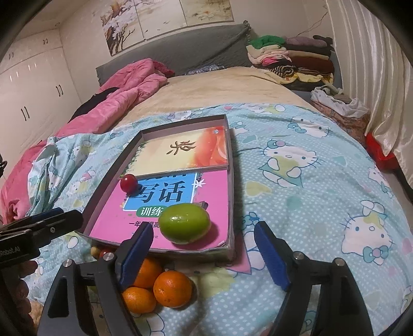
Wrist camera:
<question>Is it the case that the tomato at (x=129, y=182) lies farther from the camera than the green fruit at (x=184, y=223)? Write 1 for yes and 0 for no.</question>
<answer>1</answer>
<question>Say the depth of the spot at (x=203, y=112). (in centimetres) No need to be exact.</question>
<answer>43 centimetres</answer>
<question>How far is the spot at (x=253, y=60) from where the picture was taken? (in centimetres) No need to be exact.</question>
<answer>132 centimetres</answer>
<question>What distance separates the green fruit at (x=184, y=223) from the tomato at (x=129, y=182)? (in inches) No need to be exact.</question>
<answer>5 inches</answer>
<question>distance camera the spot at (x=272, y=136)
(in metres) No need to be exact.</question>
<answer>0.29 metres</answer>
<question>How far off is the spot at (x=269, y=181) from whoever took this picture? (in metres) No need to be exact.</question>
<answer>0.21 metres</answer>
